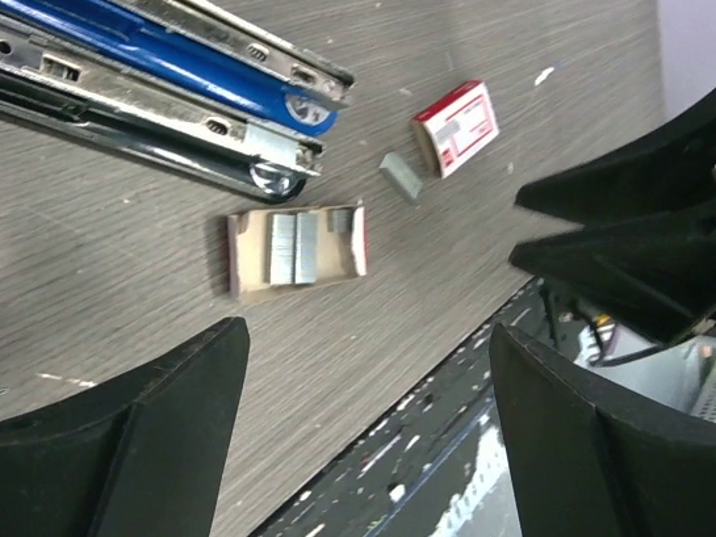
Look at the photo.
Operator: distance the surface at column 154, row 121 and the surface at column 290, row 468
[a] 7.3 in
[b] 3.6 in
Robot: a
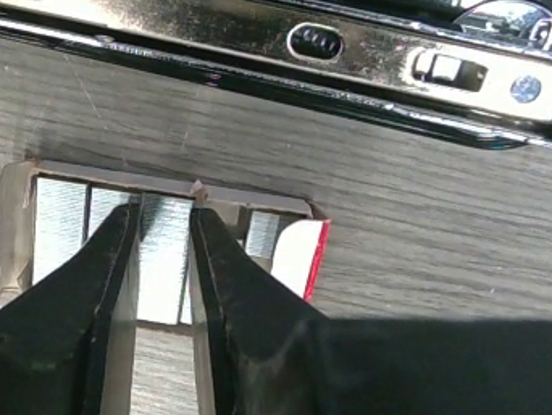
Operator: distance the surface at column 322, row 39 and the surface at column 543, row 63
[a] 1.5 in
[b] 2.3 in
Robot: a
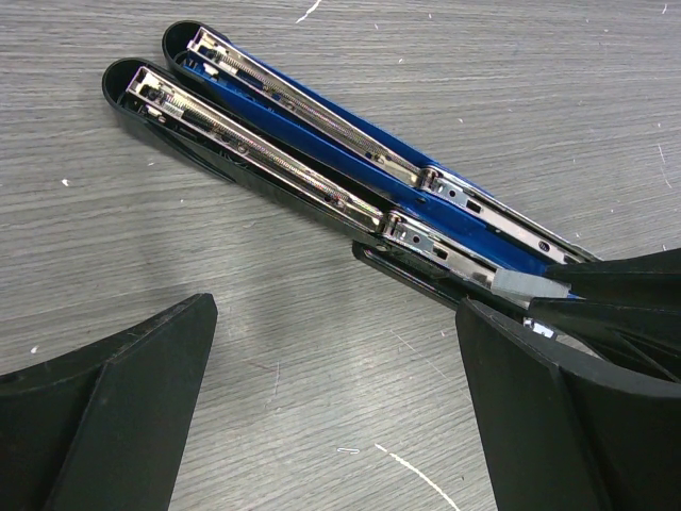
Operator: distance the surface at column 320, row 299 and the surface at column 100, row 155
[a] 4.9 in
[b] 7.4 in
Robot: a
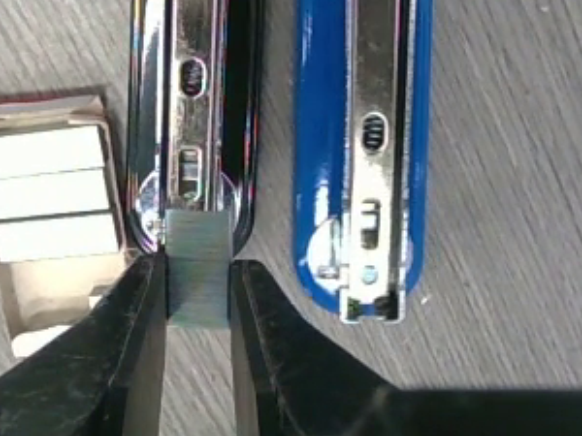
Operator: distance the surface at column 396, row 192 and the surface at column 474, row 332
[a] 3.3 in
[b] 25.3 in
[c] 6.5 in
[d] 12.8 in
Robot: a
